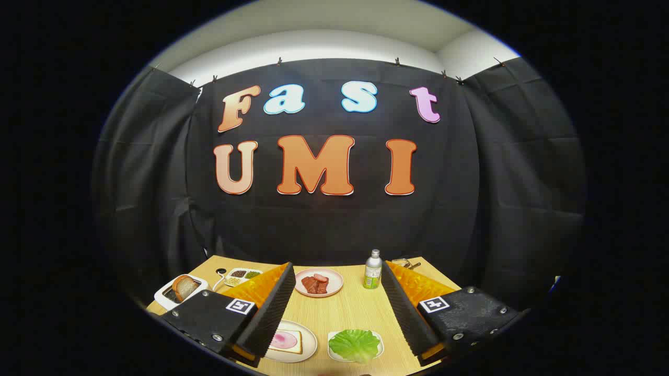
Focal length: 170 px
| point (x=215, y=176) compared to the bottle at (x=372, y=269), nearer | The bottle at (x=372, y=269) |
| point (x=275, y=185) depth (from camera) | 87 cm |
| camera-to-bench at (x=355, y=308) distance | 46 cm |
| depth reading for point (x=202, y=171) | 88 cm |
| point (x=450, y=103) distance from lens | 77 cm |
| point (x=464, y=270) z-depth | 74 cm |
